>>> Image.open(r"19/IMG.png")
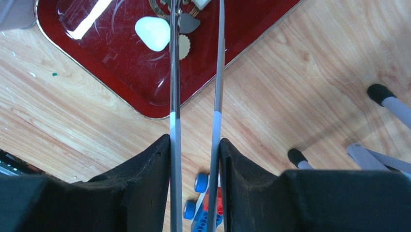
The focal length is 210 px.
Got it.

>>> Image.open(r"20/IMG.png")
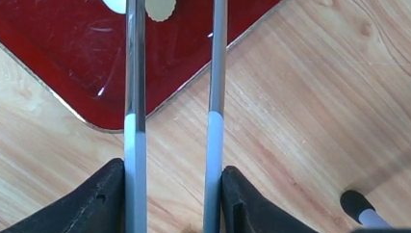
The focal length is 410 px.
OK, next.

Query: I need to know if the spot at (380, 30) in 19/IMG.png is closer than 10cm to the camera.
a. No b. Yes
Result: a.
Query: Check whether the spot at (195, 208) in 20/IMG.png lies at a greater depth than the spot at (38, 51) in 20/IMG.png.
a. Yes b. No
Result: a.
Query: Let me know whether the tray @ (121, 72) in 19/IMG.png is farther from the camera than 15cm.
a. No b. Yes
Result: b.
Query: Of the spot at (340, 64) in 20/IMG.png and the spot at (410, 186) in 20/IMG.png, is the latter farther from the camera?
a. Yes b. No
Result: a.
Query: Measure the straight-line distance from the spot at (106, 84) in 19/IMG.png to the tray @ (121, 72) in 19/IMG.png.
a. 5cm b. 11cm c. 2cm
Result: c.
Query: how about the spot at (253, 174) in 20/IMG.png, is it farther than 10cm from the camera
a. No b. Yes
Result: b.
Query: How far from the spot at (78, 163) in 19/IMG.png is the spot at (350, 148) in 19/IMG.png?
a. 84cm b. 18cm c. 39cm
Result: c.
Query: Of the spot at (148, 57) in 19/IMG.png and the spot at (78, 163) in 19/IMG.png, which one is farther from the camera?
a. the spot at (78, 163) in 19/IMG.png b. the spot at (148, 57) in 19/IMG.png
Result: a.
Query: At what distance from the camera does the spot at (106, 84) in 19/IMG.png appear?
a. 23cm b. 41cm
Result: a.
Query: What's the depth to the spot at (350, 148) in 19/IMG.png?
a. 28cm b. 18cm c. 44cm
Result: a.
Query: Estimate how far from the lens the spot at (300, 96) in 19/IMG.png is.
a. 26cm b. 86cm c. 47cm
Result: a.
